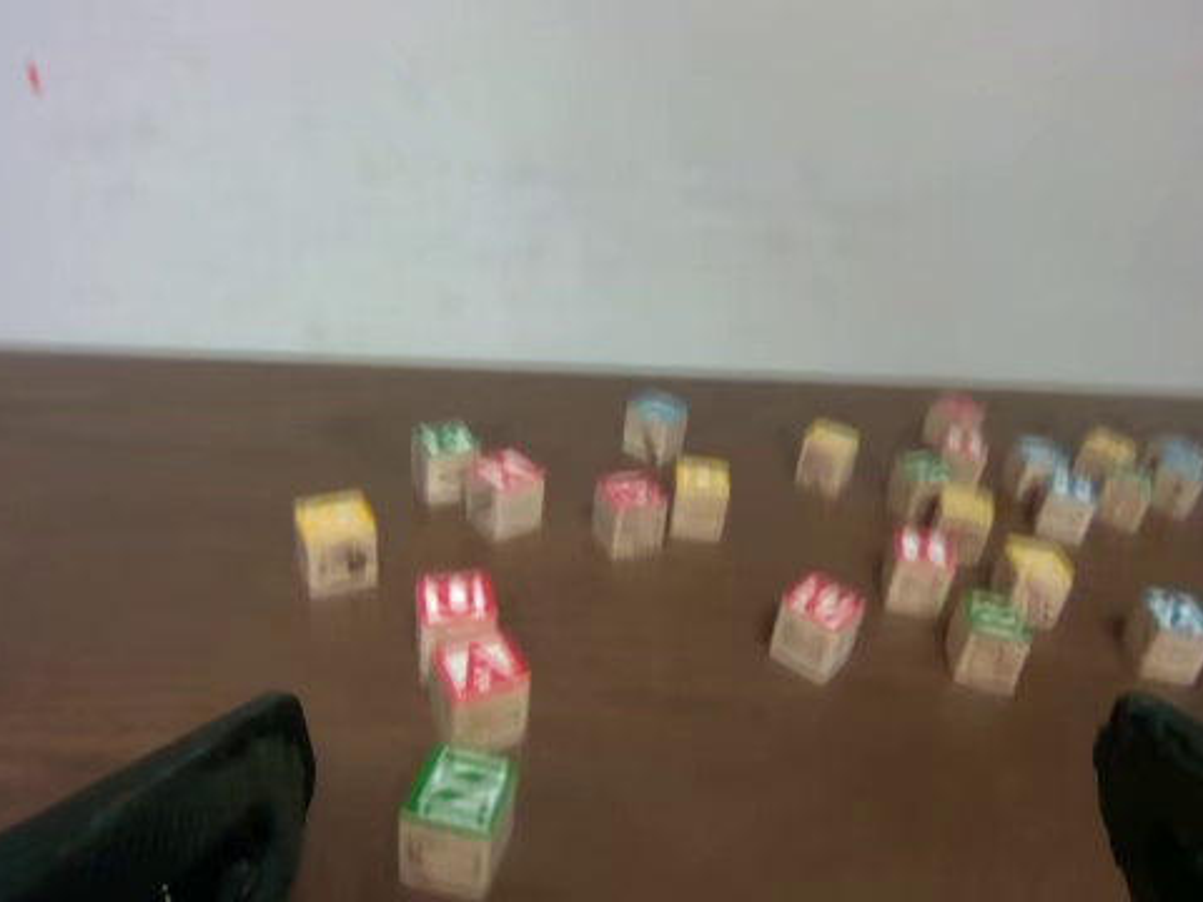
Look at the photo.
gripper aperture needed for the plain-sided cube at pixel column 823, row 605 in m? Digits only.
Answer:
0.036
Give me the range from the camera to the plain-sided cube at pixel column 823, row 605. Answer in m. Digits only.
Answer:
0.371
Report the depth value at the blue-faced cube at pixel column 1174, row 630. Answer in m. Digits only.
Answer:
0.400
